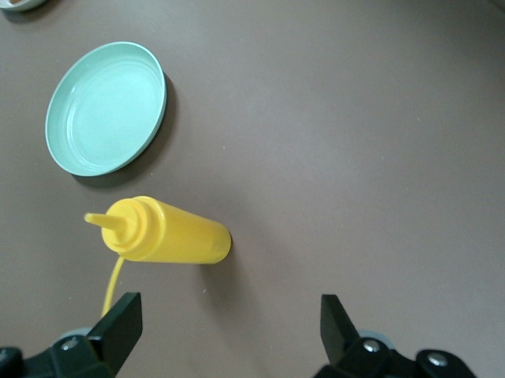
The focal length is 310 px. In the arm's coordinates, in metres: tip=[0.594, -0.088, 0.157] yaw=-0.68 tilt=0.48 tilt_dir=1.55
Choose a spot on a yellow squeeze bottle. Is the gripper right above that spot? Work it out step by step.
Yellow squeeze bottle: at (144, 228)
Spot straight below the gripper: (289, 285)
Offset right in the image ≈ -0.068 m
Offset up in the image ≈ 0.044 m
Image right, in the arm's axes = (cos(yaw), sin(yaw)) = (cos(-0.68), sin(-0.68)) = (0.778, -0.629)
Image up, in the arm's axes = (-sin(yaw), cos(yaw)) = (0.629, 0.778)
Move = offset right * image right + offset up * image up = -0.068 * (0.778, -0.629) + 0.044 * (0.629, 0.778) = (-0.025, 0.077) m
New position = tip + move = (0.594, -0.088) + (-0.025, 0.077) = (0.569, -0.011) m
Length of the move = sqrt((-0.025)^2 + 0.077^2) = 0.081 m
Lined up (within 0.02 m)? 0.081 >= 0.02, so no
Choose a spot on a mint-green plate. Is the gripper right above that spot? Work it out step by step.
Mint-green plate: at (106, 110)
Spot straight below the gripper: (289, 285)
Offset right in the image ≈ -0.255 m
Offset up in the image ≈ 0.240 m
Image right, in the arm's axes = (cos(yaw), sin(yaw)) = (cos(-0.68), sin(-0.68)) = (0.778, -0.629)
Image up, in the arm's axes = (-sin(yaw), cos(yaw)) = (0.629, 0.778)
Move = offset right * image right + offset up * image up = -0.255 * (0.778, -0.629) + 0.240 * (0.629, 0.778) = (-0.047, 0.347) m
New position = tip + move = (0.594, -0.088) + (-0.047, 0.347) = (0.547, 0.259) m
Length of the move = sqrt((-0.047)^2 + 0.347^2) = 0.350 m
Lined up (within 0.02 m)? 0.350 >= 0.02, so no
